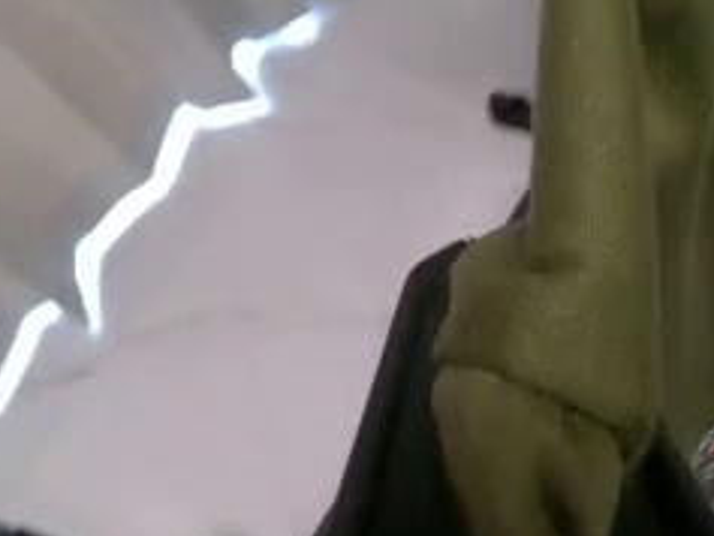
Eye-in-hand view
Estimate the camera's range to the spot at (122, 127). A rough figure will do.
1.5 m

depth check: the spot at (230, 124) beyond the spot at (209, 411)? Return a boolean.
True

what depth is the spot at (489, 103) at
A rough figure will do.
1.3 m

Can you tell how far the spot at (353, 314) is from the camera? A rough figure will do.
1.3 m

How far from the camera would you say the spot at (49, 507) is? A rough figure will do.
1.4 m

What's the depth of the spot at (64, 16) in this frame? A rough figure will do.
1.3 m

